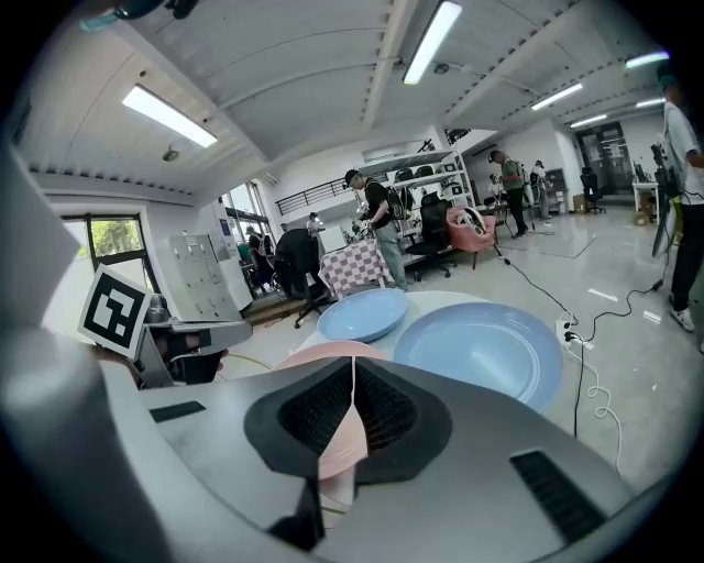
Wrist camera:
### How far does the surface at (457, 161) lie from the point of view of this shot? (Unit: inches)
97.6 in.

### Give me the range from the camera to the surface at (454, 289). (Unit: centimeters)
161.1 cm.

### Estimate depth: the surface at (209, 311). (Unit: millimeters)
2022 mm.

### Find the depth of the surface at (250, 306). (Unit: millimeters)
3041 mm.

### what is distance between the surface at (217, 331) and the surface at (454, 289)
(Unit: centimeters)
190.4 cm.

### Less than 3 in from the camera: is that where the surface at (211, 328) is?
No.

